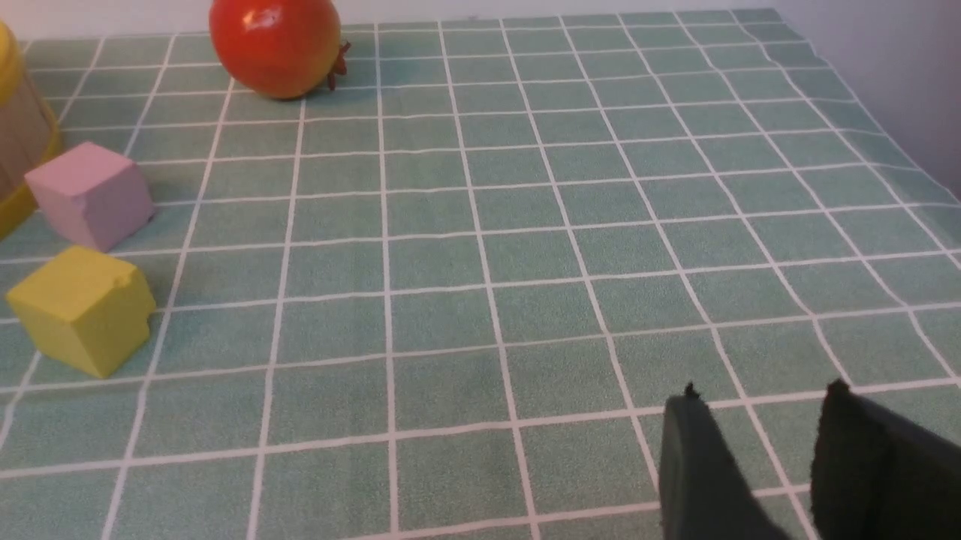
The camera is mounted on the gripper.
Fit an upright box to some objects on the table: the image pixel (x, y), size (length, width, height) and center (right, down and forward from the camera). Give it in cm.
1. yellow cube: [86, 310], [3.8, 3.6, 3.4], [-16.0, 2.0, 28.0] cm

